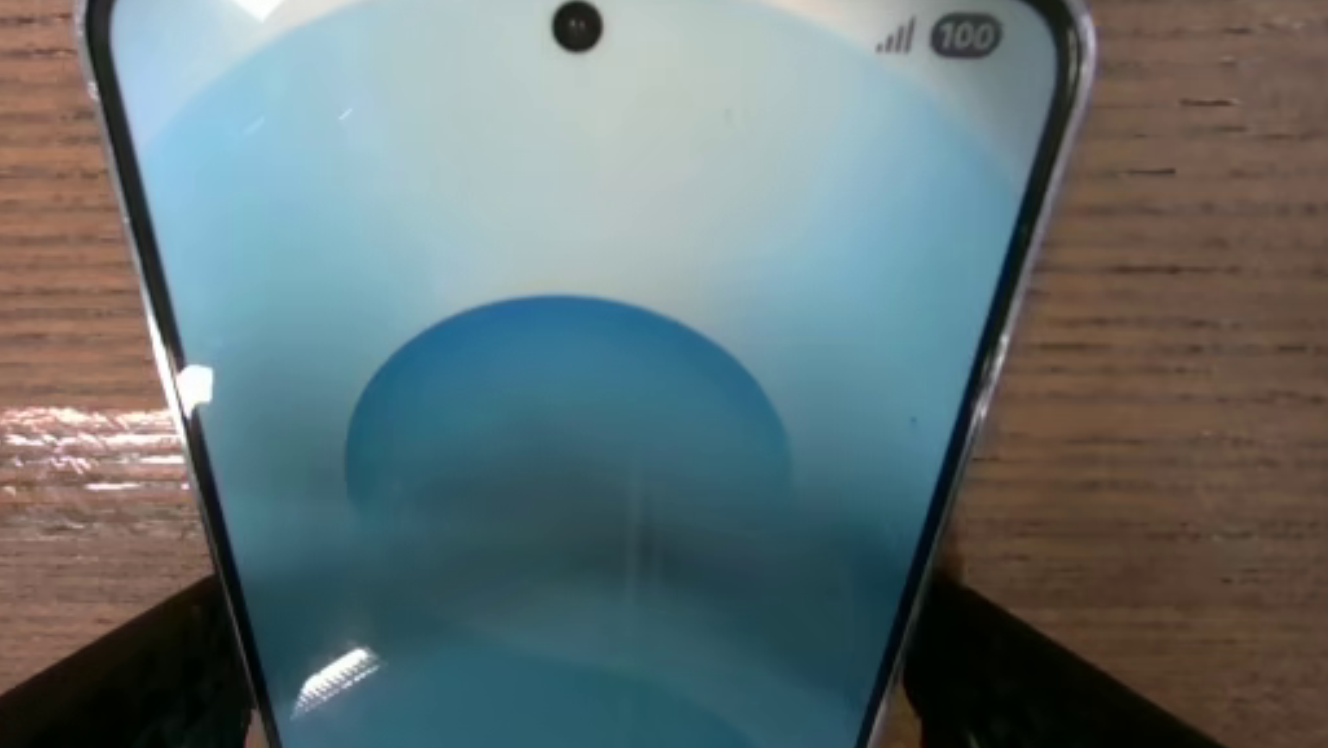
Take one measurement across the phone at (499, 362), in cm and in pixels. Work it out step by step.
Real size ≈ 7.2 cm
Edges: (157, 354), (993, 375)
Apparent size = sqrt((993 - 157)^2 + (375 - 354)^2) = 836 px
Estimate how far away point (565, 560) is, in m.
0.080
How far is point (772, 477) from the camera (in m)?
0.076
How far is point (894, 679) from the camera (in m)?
0.090
